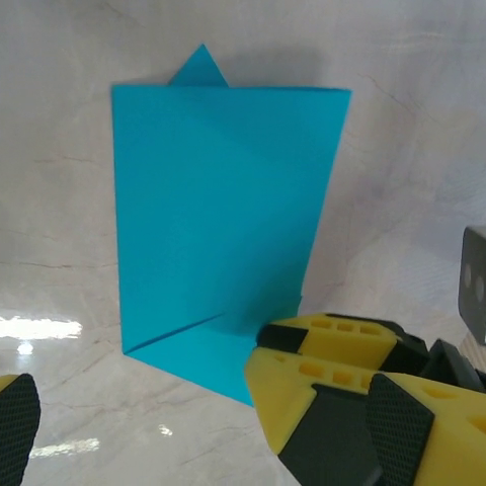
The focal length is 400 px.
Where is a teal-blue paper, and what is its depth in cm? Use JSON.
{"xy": [225, 167], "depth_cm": 15.2}
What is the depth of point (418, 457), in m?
0.073
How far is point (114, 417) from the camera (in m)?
0.171
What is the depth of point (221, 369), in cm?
20.3
